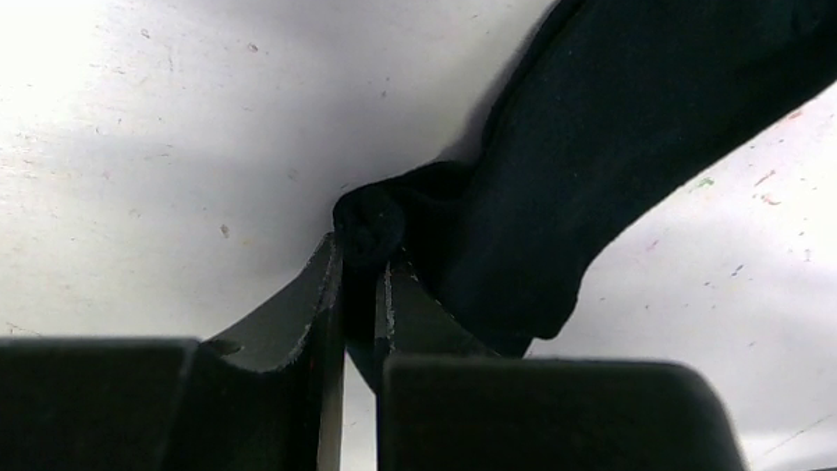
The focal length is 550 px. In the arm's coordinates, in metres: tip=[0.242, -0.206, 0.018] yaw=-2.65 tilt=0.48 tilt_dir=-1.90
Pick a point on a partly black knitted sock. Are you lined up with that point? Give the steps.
Partly black knitted sock: pixel (695, 34)
Spot straight below the gripper: (354, 222)
Gap right in the picture ≈ 0.100 m
Gap up in the picture ≈ 0.049 m
Picture right, in the arm's axes = (cos(yaw), sin(yaw)) = (cos(-2.65), sin(-2.65)) = (-0.882, -0.472)
Picture up, in the arm's axes = (-sin(yaw), cos(yaw)) = (0.472, -0.882)
Move = gap right · picture right + gap up · picture up = 0.100 · (-0.882, -0.472) + 0.049 · (0.472, -0.882) = (-0.065, -0.090) m
Goal = tip + move = (0.242, -0.206) + (-0.065, -0.090) = (0.177, -0.296) m
Distance to move = √((-0.065)² + (-0.090)²) = 0.111 m
Lined up (within 0.02 m)? 0.111 ≥ 0.02, so no
